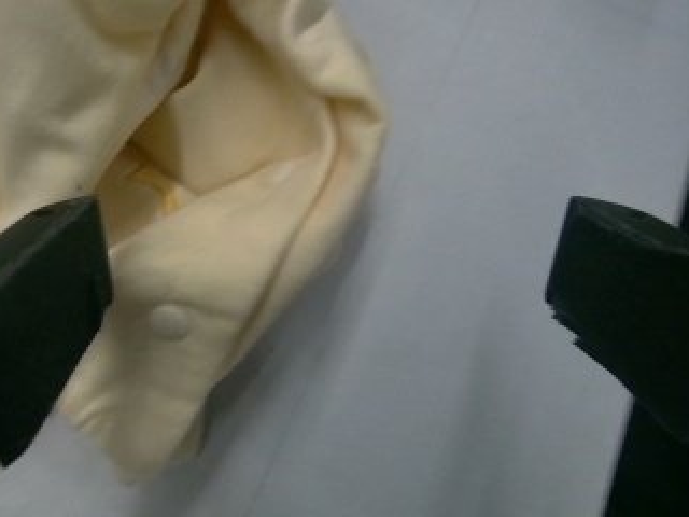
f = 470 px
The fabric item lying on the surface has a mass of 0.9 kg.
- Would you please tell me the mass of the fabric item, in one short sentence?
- The fabric item has a mass of 0.9 kg.
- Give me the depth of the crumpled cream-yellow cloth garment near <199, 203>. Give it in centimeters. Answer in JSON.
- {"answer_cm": 10.2}
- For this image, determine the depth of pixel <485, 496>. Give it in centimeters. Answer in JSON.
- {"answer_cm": 15.9}
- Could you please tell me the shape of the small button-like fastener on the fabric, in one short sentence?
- It is round.
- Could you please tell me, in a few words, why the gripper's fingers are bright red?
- They're actually black, not red.
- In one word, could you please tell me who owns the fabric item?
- Unknown
